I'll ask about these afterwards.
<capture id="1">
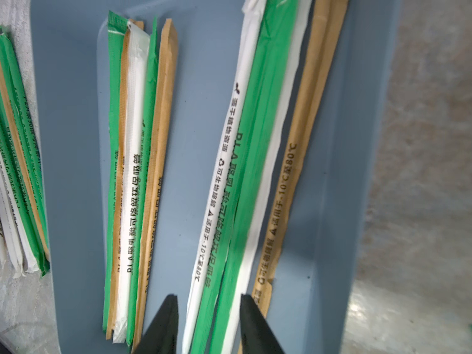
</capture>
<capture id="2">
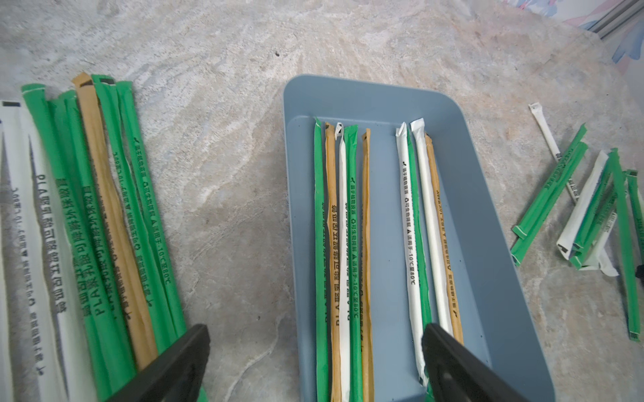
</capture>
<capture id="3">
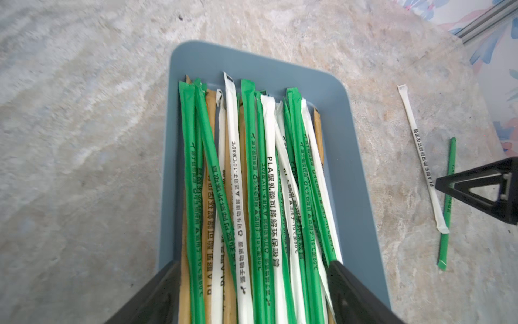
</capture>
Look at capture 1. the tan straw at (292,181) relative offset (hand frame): right 4.0 cm, up 4.2 cm and forward 3.7 cm
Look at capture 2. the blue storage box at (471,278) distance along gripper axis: 9.9 cm
